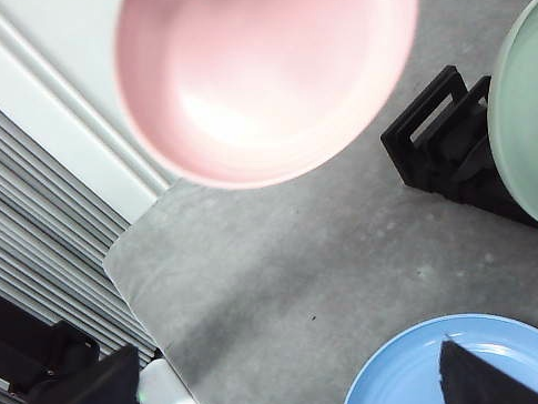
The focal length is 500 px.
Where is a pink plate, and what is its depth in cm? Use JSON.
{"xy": [252, 74], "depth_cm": 33.0}
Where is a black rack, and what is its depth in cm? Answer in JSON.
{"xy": [447, 160], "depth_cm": 53.5}
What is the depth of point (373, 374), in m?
0.435
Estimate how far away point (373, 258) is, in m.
0.554
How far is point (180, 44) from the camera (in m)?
0.328
